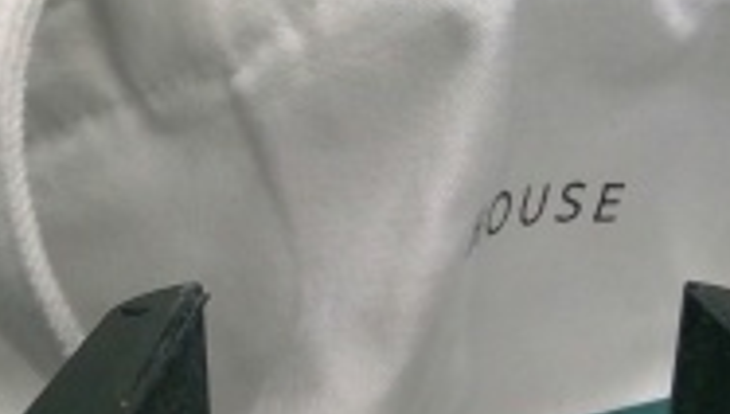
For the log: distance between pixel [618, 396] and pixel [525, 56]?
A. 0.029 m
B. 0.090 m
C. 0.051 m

B.

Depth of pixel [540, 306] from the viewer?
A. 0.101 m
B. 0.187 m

B.

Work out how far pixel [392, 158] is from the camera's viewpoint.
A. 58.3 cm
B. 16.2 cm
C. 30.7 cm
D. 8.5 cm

B.

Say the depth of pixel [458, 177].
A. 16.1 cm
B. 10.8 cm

A.

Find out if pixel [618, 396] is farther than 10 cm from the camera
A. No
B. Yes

B.

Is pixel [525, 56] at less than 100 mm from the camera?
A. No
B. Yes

A.

